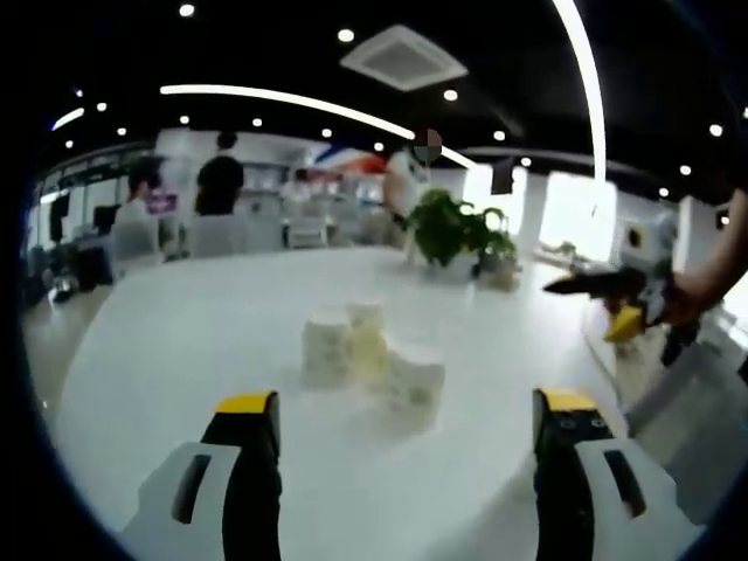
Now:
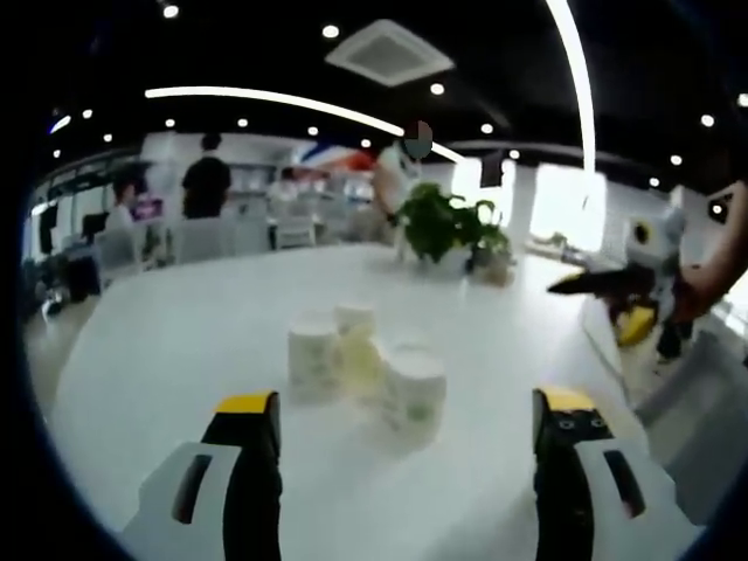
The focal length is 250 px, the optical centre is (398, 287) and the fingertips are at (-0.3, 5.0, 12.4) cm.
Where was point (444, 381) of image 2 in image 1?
[444, 372]
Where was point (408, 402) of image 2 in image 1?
[412, 389]
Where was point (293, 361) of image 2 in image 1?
[309, 349]
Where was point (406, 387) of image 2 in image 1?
[411, 379]
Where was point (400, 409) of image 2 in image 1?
[404, 396]
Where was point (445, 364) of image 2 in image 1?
[448, 357]
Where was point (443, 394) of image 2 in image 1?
[443, 383]
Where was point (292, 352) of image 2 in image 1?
[309, 340]
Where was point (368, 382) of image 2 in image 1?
[376, 370]
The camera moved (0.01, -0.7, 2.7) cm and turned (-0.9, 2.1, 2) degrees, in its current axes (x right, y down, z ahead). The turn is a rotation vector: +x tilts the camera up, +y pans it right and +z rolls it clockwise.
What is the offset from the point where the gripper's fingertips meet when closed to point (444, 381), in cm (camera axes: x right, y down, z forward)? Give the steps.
Same point in image 1: (444, 372)
Lens distortion: too large to triangulate
Depth ~ 19.2 cm
Right of the camera ~ 3.8 cm
Down from the camera ~ 7.7 cm
From the fingertips = (right, down, depth) - fingertips = (3.8, 7.7, 19.2) - (-0.3, 5.0, 12.4) = (4.1, 2.7, 6.8) cm
Between the fingers? no
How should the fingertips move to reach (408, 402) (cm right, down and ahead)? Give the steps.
Same point in image 1: (412, 389)
Lens distortion: too large to triangulate
Depth ~ 18.7 cm
Right of the camera ~ 0.8 cm
Down from the camera ~ 9.3 cm
From the fingertips = (right, down, depth) - fingertips = (0.8, 9.3, 18.7) - (-0.3, 5.0, 12.4) = (1.1, 4.3, 6.3) cm
Between the fingers? no
